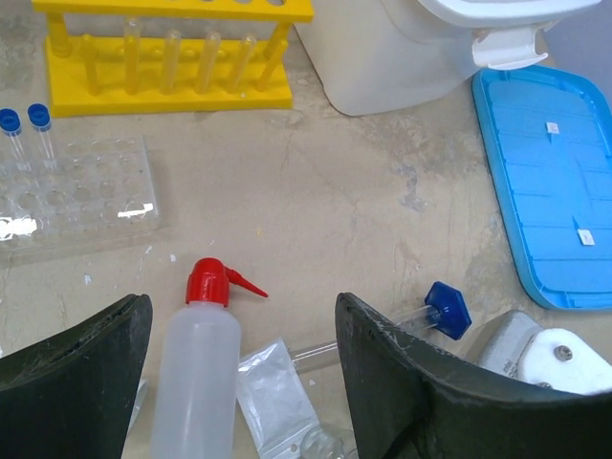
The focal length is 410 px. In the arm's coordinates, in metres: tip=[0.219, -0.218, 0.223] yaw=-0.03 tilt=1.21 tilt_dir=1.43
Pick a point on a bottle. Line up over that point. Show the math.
Bottle: at (193, 418)
Where the gripper would land: (183, 341)
Offset right in the image ≈ 0.011 m
Offset up in the image ≈ -0.052 m
Image right, in the arm's axes = (cos(yaw), sin(yaw)) = (cos(-0.03), sin(-0.03)) = (1.000, -0.030)
Image up, in the arm's axes = (-sin(yaw), cos(yaw)) = (0.030, 1.000)
Move = offset right * image right + offset up * image up = 0.011 * (1.000, -0.030) + (-0.052) * (0.030, 1.000) = (0.009, -0.052) m
New position = tip + move = (0.219, -0.218) + (0.009, -0.052) = (0.228, -0.270) m
Length of the move = sqrt(0.009^2 + (-0.052)^2) = 0.053 m
Lined up before moving (within 0.02 m)? 0.053 >= 0.02, so no
